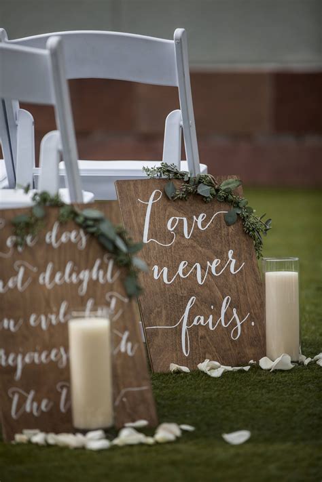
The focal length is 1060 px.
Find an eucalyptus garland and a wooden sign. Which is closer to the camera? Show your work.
Eucalyptus garland: pixel (89, 227), depth ≈ 230.7 cm
Wooden sign: pixel (193, 279), depth ≈ 279.8 cm
Depths: 230.7 < 279.8
Answer: eucalyptus garland
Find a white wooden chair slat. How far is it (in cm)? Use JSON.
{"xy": [113, 56], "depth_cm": 281.4}
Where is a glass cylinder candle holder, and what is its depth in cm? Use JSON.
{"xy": [91, 369], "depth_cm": 224.0}
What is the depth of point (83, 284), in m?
2.321
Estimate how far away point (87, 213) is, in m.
2.303
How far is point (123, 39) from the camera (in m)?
2.779
